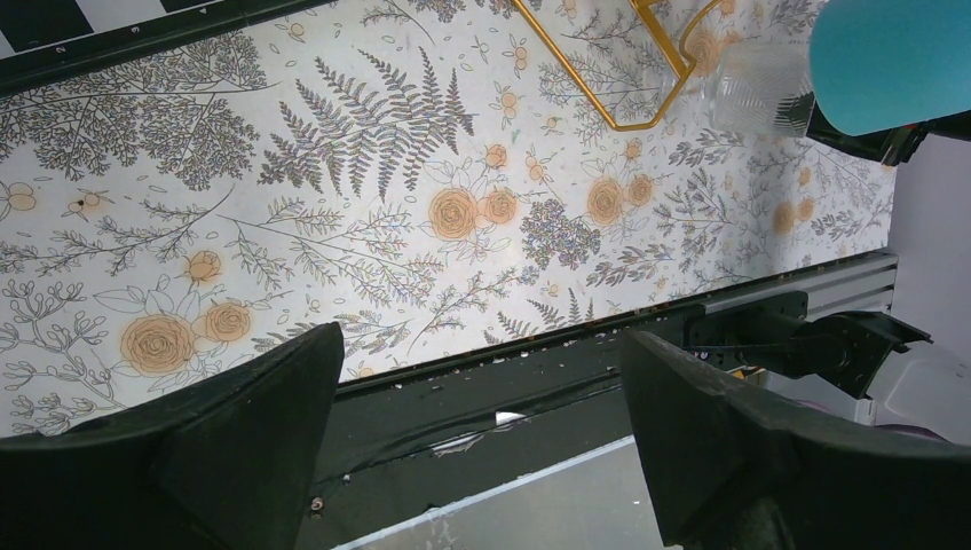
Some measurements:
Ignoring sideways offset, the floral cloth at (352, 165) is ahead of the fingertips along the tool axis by 20cm.
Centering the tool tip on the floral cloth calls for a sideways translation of 9cm to the left.
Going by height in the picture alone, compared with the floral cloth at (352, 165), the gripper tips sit lower.
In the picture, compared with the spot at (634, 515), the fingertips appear higher.
